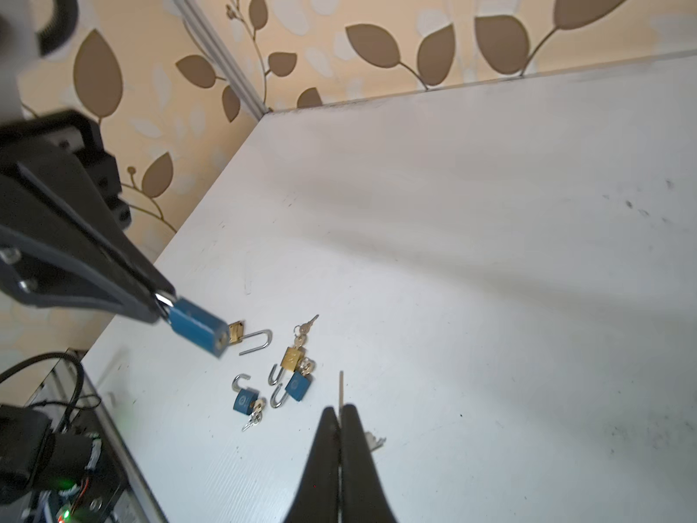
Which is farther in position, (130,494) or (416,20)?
(416,20)

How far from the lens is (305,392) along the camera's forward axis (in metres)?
0.345

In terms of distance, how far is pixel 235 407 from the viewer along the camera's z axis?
1.196ft

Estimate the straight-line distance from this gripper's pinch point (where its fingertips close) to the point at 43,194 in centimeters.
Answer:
15.0

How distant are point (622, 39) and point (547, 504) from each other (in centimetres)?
52.2

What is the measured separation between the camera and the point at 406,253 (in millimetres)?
382

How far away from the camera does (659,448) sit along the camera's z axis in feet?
0.697

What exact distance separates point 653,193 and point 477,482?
30.7 centimetres

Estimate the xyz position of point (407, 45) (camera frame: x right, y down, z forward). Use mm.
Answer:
(106, -365, 523)

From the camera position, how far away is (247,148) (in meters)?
0.759

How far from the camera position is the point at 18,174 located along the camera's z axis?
0.119 m

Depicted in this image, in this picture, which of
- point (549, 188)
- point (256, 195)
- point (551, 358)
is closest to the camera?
point (551, 358)

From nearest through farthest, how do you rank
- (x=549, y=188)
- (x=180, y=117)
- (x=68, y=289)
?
(x=68, y=289), (x=549, y=188), (x=180, y=117)

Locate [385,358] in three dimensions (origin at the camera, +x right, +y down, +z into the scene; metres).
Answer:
(0.040, 0.100, 0.326)

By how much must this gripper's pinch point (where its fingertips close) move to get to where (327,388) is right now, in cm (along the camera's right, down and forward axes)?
(-2.1, 8.8, 24.2)

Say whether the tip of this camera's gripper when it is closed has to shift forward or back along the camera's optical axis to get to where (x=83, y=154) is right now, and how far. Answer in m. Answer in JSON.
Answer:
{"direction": "forward", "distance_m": 0.060}

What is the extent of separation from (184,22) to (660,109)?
0.906m

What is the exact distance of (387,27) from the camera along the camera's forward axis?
0.511 metres

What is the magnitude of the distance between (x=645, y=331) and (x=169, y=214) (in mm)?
875

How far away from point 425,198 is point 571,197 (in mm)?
163

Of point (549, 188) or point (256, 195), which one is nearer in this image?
point (549, 188)

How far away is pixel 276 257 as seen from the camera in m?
0.488

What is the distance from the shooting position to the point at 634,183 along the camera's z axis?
0.306m

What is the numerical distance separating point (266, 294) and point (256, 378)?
118 millimetres

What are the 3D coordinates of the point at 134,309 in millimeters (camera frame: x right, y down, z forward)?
(-98, 21, 132)

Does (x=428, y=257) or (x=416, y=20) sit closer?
(x=428, y=257)

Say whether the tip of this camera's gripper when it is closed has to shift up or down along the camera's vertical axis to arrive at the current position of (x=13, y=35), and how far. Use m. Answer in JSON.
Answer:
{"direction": "up", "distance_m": 0.117}
